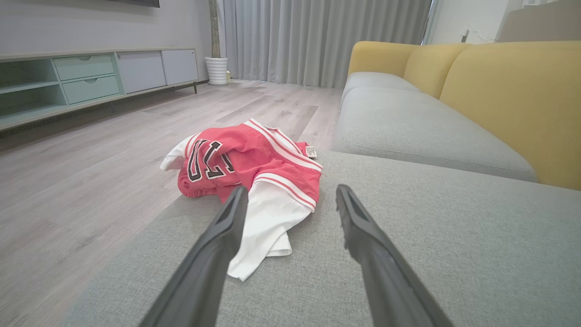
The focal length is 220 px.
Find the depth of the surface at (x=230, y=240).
0.080m.
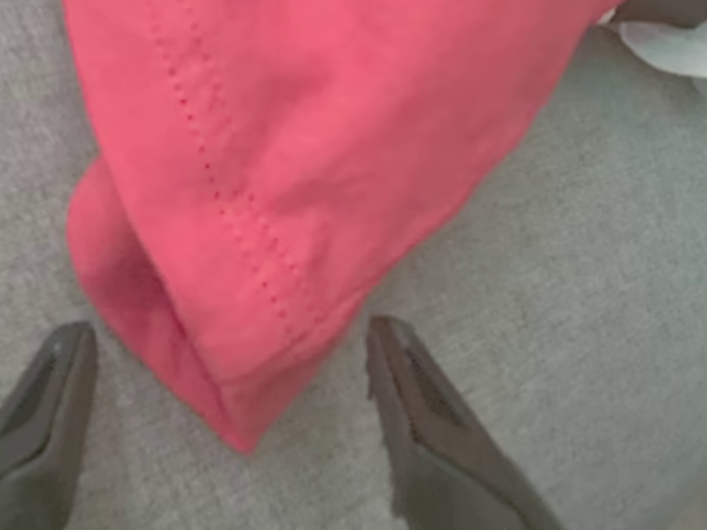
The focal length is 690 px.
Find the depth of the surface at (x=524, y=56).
0.114m.
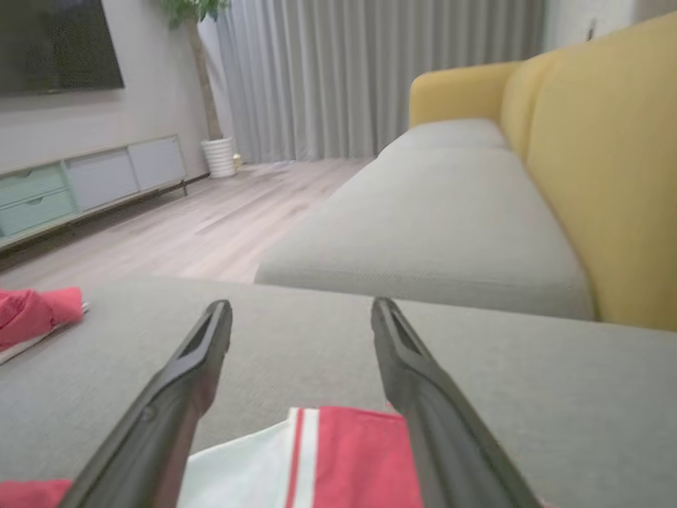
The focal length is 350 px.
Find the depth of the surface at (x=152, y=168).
2.539m.
